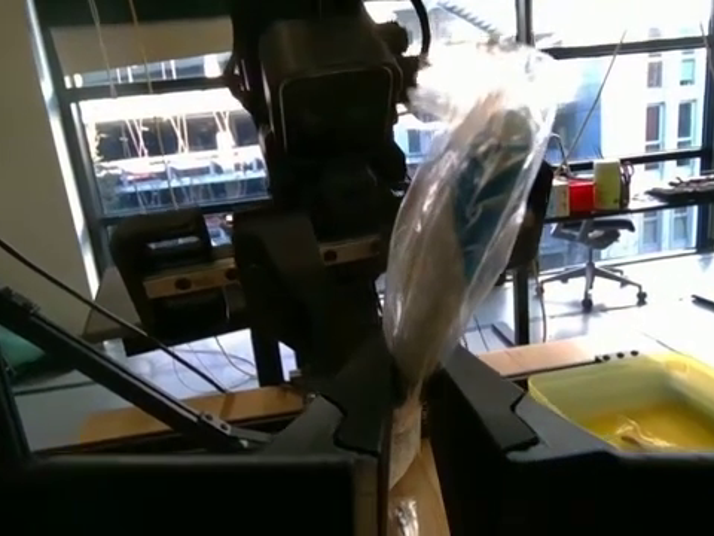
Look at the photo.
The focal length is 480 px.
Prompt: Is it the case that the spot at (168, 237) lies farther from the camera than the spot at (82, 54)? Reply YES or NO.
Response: NO.

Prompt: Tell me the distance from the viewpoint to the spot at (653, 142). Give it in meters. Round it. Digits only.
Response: 3.6

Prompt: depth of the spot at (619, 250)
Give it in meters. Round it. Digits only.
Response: 3.7

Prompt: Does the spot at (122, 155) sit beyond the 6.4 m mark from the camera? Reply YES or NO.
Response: NO.

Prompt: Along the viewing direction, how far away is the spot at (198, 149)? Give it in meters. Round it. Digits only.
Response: 3.2

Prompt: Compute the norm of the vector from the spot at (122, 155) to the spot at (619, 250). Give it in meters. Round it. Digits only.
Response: 3.6

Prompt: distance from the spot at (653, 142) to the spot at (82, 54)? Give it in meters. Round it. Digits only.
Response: 4.0

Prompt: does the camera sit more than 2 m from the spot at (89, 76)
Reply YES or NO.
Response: YES.

